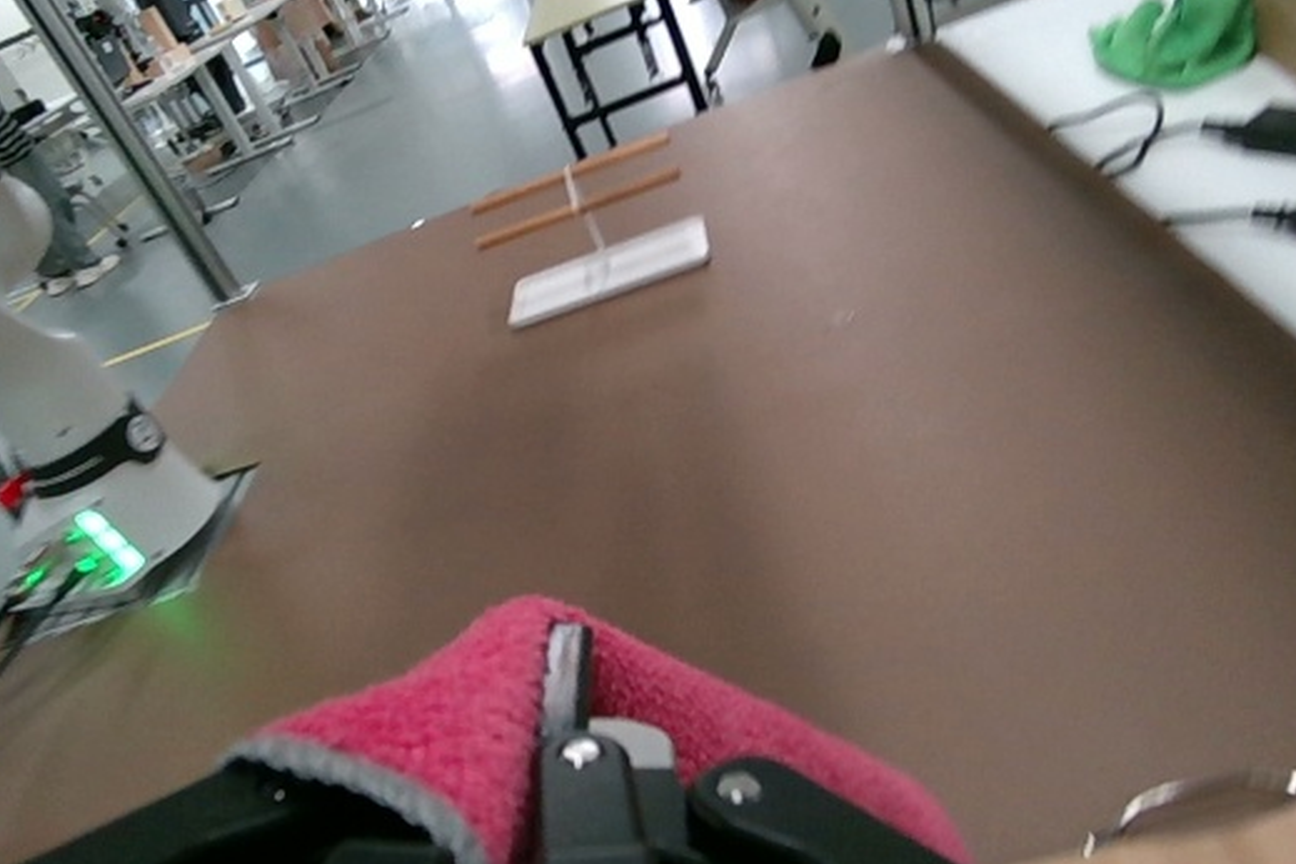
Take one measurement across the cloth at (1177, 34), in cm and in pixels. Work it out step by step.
Physical span ~ 8.8 cm
Edge pixels: (1168, 7), (1195, 83)
Span in the image = sqrt((1195 - 1168)**2 + (83 - 7)**2) = 81 px
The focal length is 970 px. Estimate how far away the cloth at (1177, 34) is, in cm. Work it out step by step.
Distance = focal length * physical span / span in the image = 970 * 8.8 / 81 = 105.4 cm
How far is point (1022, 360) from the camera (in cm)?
73.8
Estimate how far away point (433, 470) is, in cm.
92.4
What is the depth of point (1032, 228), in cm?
88.3
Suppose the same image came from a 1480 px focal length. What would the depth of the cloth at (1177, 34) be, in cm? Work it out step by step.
Distance = focal length * physical span / span in the image = 1480 * 8.8 / 81 = 160.8 cm
